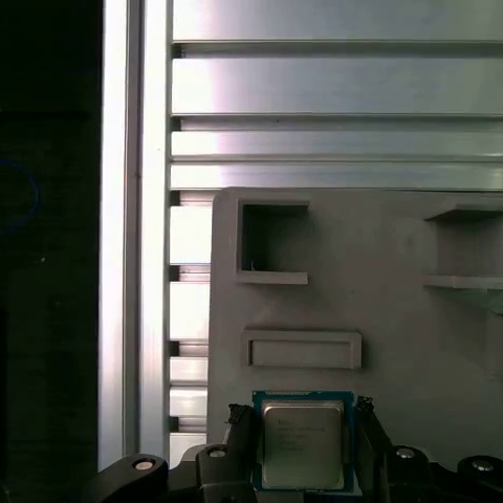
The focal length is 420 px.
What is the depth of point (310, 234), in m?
0.212
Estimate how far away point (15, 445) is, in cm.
105.1
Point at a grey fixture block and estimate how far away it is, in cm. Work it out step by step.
Pixel: (265, 348)
Edge pixels: (242, 347), (360, 351)
Apparent size = √((360 − 242)² + (351 − 347)²) = 118 px
True size ≈ 5.7 cm
Depth = focal length × true size / apparent size = 420 × 5.7 / 118 = 20.3 cm
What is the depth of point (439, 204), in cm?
19.1
